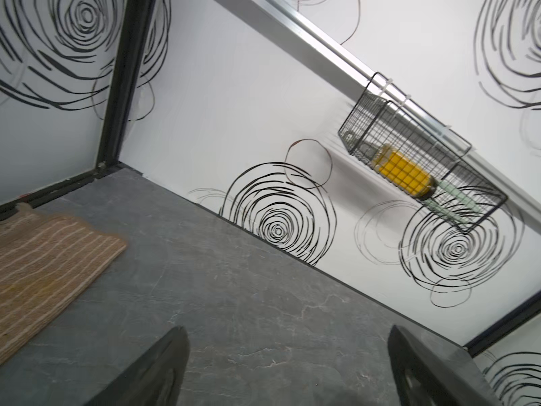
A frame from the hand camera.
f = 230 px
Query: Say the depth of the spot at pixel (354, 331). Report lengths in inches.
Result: Depth: 19.2 in.
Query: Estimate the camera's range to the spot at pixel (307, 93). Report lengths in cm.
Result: 49.4 cm.
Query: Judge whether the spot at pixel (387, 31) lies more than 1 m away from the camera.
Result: no
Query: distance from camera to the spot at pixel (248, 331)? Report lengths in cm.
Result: The spot at pixel (248, 331) sits about 37.1 cm away.
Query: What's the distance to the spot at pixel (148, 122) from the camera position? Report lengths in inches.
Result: About 22.0 in from the camera.
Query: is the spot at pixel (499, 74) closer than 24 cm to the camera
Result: no
